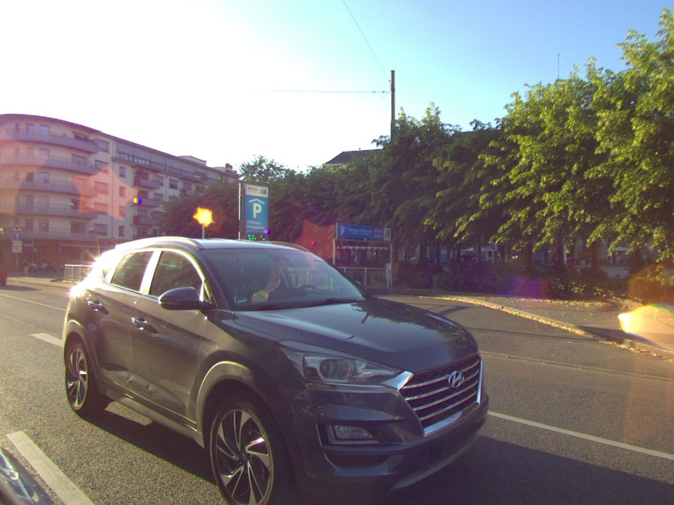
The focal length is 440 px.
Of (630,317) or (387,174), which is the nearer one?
(630,317)

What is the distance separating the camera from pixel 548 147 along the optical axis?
1385cm

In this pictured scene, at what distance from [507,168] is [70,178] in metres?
58.1

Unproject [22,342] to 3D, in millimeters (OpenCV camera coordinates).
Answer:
(-5646, 1577, 8290)

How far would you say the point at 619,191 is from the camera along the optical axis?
1240cm

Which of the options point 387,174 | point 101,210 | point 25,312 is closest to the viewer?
point 25,312

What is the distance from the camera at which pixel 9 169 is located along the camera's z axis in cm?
5535

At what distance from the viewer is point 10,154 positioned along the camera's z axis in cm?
5539

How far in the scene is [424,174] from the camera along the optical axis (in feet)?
66.0

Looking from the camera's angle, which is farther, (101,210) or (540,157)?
(101,210)

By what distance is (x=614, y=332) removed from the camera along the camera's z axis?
870 centimetres

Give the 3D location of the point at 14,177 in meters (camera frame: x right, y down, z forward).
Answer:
(-38.71, -8.81, 55.39)

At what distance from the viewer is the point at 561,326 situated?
32.9ft

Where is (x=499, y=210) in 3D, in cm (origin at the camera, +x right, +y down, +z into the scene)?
(629, -159, 1672)

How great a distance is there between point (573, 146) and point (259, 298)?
12029 mm

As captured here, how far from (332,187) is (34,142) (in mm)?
44547

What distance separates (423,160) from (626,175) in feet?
36.6

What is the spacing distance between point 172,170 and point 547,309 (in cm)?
7282

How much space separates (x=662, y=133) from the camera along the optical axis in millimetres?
11190

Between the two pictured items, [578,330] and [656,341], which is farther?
[578,330]

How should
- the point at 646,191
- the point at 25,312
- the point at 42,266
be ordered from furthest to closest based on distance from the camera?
the point at 42,266, the point at 25,312, the point at 646,191

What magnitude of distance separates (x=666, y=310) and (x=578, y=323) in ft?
13.1

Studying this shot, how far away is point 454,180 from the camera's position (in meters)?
17.8
